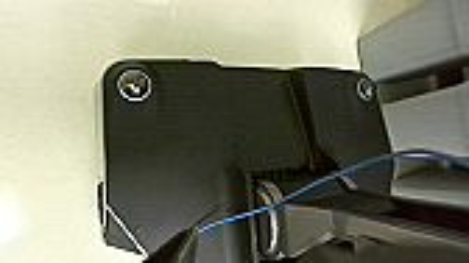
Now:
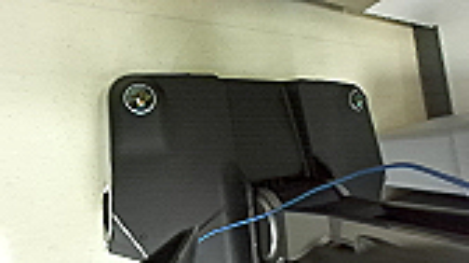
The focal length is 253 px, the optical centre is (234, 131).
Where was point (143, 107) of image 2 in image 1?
[138, 94]
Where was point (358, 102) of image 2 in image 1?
[367, 90]
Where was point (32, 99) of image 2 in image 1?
[29, 88]
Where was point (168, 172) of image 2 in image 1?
[165, 163]
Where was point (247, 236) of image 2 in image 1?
[246, 230]
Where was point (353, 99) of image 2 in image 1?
[361, 88]
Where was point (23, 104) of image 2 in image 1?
[20, 93]
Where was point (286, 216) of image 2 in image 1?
[287, 210]
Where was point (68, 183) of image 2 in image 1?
[67, 173]
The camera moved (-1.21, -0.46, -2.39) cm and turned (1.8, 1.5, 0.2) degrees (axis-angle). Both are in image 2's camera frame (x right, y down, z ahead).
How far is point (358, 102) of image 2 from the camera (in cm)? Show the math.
In image 1: (367, 90)
Lens distortion: small
Without the rotation = (367, 90) rotated by (-1.8, -1.5, -0.2) degrees = (358, 98)
Disparity in y = 98 - 102 = -4 px, too small to triangulate
Depth ≈ 65.8 cm
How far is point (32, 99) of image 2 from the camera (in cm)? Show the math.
In image 1: (29, 88)
Lens distortion: small
Without the rotation = (29, 88) rotated by (-1.8, -1.5, -0.2) degrees = (19, 96)
Disparity in x = 19 - 32 = -13 px
Pixels from centre = 19 - 234 = -215 px
Depth = (focal length · move right - pixels from centre · move ahead) / disparity = (253 · (-1.21) - (-215) · (-2.39)) / (-13) = (-306.13 - 513.85) / (-13) = -819.98 / (-13) = 63.1 cm
